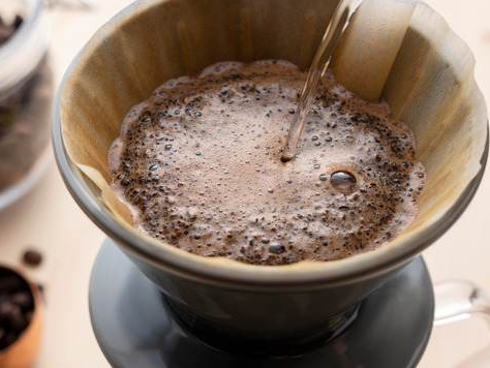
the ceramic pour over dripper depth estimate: 13 inches.
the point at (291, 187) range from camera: 13 inches.
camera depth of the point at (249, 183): 13 inches.
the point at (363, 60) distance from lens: 13 inches.
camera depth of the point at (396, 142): 13 inches.
